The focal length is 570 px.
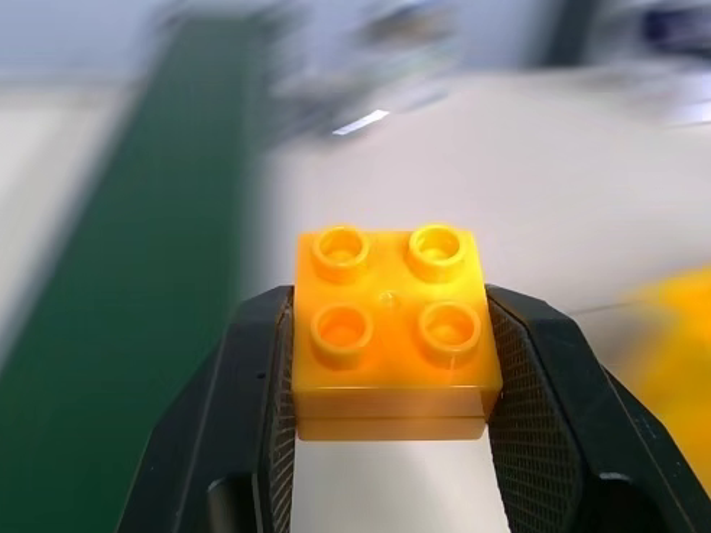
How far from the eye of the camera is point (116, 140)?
0.935 ft

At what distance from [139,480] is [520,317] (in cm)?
5.3

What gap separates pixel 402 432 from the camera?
0.092 metres

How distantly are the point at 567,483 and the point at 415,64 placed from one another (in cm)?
50.3

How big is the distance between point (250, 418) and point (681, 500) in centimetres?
4.6

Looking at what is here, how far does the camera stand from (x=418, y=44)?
0.515 meters

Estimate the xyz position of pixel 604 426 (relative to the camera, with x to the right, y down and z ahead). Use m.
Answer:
(0.027, 0.018, 0.064)

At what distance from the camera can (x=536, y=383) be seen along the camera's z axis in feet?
0.235

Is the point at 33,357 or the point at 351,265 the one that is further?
the point at 33,357

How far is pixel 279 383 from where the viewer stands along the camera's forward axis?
7.2 centimetres

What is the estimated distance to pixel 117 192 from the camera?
0.246 metres

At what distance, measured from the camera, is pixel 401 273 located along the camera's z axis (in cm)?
9.5

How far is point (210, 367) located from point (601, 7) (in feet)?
2.959

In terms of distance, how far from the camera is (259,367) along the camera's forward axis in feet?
0.231

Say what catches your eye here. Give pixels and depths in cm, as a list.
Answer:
- block [396, 331]: 8.8 cm

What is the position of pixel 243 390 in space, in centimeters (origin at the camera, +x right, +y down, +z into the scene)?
(-1.3, 1.5, 6.7)

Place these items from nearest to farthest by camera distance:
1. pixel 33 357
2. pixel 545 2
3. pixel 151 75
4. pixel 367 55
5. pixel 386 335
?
pixel 386 335, pixel 33 357, pixel 151 75, pixel 367 55, pixel 545 2
